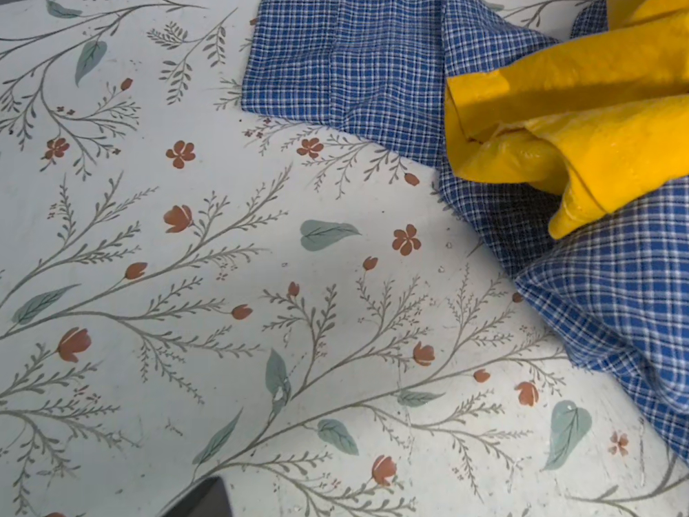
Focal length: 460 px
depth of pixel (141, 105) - 0.319 m
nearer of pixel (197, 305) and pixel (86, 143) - Pixel (197, 305)
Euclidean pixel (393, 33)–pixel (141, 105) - 0.161 m
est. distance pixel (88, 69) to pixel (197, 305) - 0.170 m
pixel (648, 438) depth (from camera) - 0.204 m
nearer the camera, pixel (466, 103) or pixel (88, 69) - Pixel (466, 103)
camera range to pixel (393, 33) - 0.302 m
